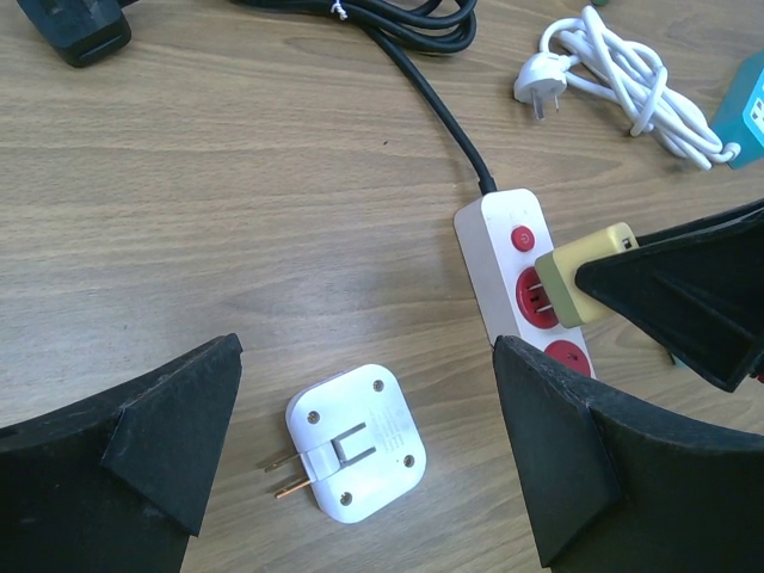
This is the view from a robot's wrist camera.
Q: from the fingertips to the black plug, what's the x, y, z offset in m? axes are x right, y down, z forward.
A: [-0.127, -0.133, 0.055]
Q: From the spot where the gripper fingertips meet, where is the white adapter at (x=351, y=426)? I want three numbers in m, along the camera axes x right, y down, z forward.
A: [-0.010, 0.047, 0.070]
